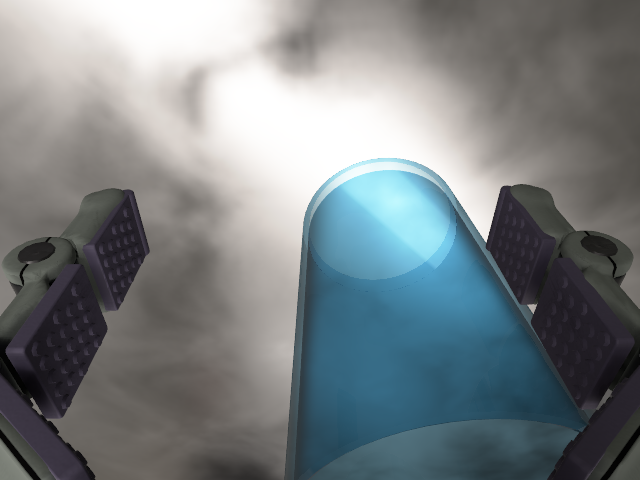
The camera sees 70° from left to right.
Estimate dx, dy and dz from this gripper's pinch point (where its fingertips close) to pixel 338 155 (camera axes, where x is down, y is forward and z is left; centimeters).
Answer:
(-3.0, 5.9, -0.9)

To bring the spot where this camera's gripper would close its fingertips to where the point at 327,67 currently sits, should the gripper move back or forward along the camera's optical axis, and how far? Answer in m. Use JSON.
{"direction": "forward", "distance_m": 0.037}

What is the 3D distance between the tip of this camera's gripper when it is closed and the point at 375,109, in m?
0.071

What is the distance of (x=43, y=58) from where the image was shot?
17.2 centimetres

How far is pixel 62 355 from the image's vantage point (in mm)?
95

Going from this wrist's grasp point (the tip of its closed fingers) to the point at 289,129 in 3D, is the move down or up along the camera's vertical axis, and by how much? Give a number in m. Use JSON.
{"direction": "up", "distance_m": 0.039}

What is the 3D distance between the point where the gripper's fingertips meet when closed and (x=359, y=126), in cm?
6.8

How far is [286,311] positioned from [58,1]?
17.0cm

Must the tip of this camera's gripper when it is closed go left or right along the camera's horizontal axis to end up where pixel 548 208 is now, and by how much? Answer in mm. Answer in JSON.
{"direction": "right", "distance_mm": 62}

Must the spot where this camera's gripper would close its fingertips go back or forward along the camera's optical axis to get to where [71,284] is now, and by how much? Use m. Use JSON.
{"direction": "back", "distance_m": 0.040}

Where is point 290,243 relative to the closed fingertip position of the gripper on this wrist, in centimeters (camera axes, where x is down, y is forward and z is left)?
(0.9, 8.6, 1.4)

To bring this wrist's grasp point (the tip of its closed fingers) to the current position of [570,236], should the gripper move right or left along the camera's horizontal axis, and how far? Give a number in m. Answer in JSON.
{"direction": "right", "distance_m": 0.061}

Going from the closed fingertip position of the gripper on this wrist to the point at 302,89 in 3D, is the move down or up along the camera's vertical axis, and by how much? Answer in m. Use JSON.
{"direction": "up", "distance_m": 0.053}

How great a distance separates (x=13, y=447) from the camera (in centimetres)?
6.9

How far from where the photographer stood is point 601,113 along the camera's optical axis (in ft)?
0.631

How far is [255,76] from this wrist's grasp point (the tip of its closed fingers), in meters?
0.073

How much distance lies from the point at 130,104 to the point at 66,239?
3.58 inches

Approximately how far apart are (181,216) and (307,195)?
0.060 meters

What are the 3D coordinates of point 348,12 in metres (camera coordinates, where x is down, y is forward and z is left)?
(-0.083, 0.166, -0.010)

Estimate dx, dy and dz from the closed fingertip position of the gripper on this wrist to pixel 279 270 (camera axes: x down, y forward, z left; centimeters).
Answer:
(2.3, 9.6, 2.0)
